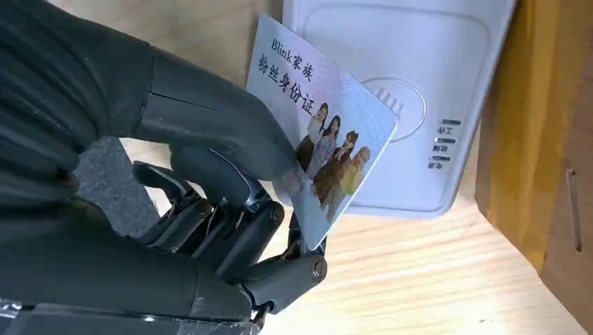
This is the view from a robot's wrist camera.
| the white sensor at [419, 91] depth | 0.156 metres |
